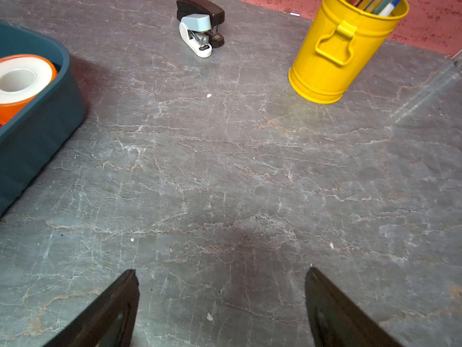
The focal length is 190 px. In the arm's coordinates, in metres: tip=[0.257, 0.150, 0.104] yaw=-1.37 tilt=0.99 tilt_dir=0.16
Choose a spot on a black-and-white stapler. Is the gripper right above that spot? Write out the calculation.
Black-and-white stapler: at (200, 33)
Going straight down, the gripper lands at: (212, 285)
Gap right in the picture ≈ -0.030 m
Gap up in the picture ≈ 0.324 m
Picture right, in the arm's axes = (cos(yaw), sin(yaw)) = (cos(-1.37), sin(-1.37)) = (0.199, -0.980)
Picture up, in the arm's axes = (-sin(yaw), cos(yaw)) = (0.980, 0.199)
Move = gap right × picture right + gap up × picture up = -0.030 × (0.199, -0.980) + 0.324 × (0.980, 0.199) = (0.312, 0.094) m
Goal = tip + move = (0.257, 0.150) + (0.312, 0.094) = (0.569, 0.244) m
Distance to move = √(0.312² + 0.094²) = 0.326 m
Lined up (within 0.02 m)? 0.326 ≥ 0.02, so no
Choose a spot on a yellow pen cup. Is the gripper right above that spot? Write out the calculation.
Yellow pen cup: at (334, 53)
Going straight down, the gripper lands at: (212, 285)
Gap right in the picture ≈ 0.141 m
Gap up in the picture ≈ 0.233 m
Picture right, in the arm's axes = (cos(yaw), sin(yaw)) = (cos(-1.37), sin(-1.37)) = (0.199, -0.980)
Picture up, in the arm's axes = (-sin(yaw), cos(yaw)) = (0.980, 0.199)
Move = gap right × picture right + gap up × picture up = 0.141 × (0.199, -0.980) + 0.233 × (0.980, 0.199) = (0.256, -0.092) m
Goal = tip + move = (0.257, 0.150) + (0.256, -0.092) = (0.513, 0.058) m
Distance to move = √(0.256² + (-0.092)²) = 0.272 m
Lined up (within 0.02 m)? 0.272 ≥ 0.02, so no
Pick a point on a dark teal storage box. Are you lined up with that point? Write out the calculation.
Dark teal storage box: at (5, 168)
Going straight down, the gripper lands at: (212, 285)
Gap right in the picture ≈ -0.179 m
Gap up in the picture ≈ 0.077 m
Picture right, in the arm's axes = (cos(yaw), sin(yaw)) = (cos(-1.37), sin(-1.37)) = (0.199, -0.980)
Picture up, in the arm's axes = (-sin(yaw), cos(yaw)) = (0.980, 0.199)
Move = gap right × picture right + gap up × picture up = -0.179 × (0.199, -0.980) + 0.077 × (0.980, 0.199) = (0.040, 0.191) m
Goal = tip + move = (0.257, 0.150) + (0.040, 0.191) = (0.297, 0.341) m
Distance to move = √(0.040² + 0.191²) = 0.195 m
Lined up (within 0.02 m)? 0.195 ≥ 0.02, so no
